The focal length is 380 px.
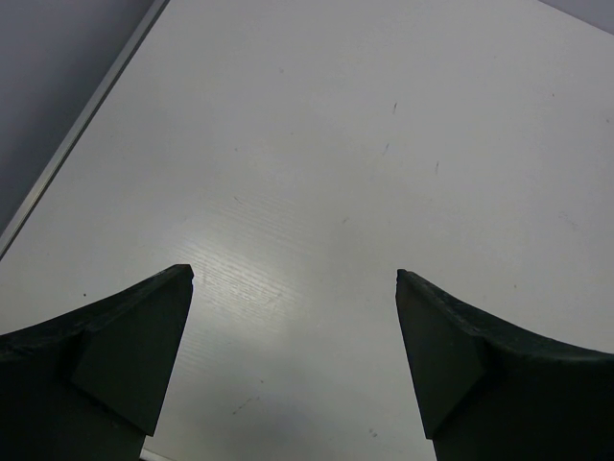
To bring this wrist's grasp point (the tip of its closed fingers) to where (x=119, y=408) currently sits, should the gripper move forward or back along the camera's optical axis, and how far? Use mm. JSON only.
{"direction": "back", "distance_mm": 55}

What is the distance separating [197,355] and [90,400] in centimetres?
28.6

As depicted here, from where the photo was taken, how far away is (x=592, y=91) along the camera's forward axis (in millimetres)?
496

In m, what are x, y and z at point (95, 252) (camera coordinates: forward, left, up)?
(0.361, 0.204, -0.017)

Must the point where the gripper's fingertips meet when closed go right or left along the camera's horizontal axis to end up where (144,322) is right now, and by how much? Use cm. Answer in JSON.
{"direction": "left", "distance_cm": 4.1}

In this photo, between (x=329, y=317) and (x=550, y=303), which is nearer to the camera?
(x=329, y=317)

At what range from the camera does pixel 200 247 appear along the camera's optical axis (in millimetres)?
376

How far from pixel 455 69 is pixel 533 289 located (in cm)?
28.3

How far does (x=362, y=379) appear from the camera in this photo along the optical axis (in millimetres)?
368

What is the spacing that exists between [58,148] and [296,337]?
326mm

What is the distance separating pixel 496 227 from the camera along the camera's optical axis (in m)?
0.43

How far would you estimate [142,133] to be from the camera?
0.40 meters

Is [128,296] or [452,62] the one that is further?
[452,62]

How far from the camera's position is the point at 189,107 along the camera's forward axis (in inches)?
16.15

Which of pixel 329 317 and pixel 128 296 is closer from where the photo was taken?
pixel 128 296

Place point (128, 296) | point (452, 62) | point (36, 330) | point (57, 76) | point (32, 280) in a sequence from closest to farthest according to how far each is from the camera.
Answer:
1. point (36, 330)
2. point (128, 296)
3. point (32, 280)
4. point (57, 76)
5. point (452, 62)

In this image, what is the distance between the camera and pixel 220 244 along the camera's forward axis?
37.9cm

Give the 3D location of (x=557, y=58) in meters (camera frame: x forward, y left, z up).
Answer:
(0.502, -0.338, 0.237)

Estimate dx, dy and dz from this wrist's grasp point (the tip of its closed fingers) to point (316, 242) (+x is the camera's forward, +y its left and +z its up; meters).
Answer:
(0.245, -0.016, 0.008)

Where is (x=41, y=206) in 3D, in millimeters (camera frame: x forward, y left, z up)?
(364, 259, 27)

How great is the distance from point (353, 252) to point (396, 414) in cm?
16.4

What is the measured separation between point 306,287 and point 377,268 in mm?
78

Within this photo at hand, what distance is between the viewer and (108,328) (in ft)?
0.29

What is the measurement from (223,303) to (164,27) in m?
0.32

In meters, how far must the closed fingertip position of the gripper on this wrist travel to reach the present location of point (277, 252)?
0.24

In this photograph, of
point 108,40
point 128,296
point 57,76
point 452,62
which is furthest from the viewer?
point 452,62

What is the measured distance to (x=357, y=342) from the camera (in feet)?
1.23
